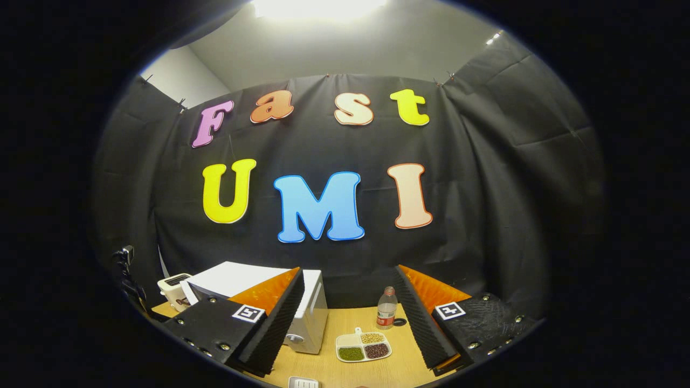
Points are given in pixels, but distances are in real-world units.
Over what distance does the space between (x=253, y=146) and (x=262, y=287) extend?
73.1cm

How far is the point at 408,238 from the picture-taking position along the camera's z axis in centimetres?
65.9

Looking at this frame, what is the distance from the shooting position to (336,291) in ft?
1.981

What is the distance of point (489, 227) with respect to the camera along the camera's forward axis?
0.541 meters

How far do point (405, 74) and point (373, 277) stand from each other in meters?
1.329

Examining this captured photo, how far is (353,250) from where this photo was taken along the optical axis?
25.67 inches

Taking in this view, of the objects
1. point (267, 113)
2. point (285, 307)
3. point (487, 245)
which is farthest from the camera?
point (267, 113)

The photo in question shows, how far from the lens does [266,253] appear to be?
62.6cm

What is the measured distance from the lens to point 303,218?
2.168ft

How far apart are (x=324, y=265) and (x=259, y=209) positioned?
0.370m

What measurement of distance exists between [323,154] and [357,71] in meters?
0.796

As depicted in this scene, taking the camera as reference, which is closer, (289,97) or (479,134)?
(479,134)

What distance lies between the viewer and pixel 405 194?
68.7cm

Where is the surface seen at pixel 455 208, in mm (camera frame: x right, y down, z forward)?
(485, 57, 661)

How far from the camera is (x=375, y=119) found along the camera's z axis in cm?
72.6

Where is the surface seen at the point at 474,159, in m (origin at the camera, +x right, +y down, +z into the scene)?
(0.604, -0.200, 0.631)

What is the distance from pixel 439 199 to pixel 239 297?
2.534ft

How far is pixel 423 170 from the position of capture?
70.1 cm

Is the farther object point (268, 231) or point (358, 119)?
point (358, 119)

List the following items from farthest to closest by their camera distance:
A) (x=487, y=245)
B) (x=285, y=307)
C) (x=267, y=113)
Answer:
(x=267, y=113), (x=487, y=245), (x=285, y=307)

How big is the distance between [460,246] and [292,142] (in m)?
0.904

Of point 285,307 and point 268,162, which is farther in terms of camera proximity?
point 268,162

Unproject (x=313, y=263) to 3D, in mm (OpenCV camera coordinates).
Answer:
(-134, 302, 637)
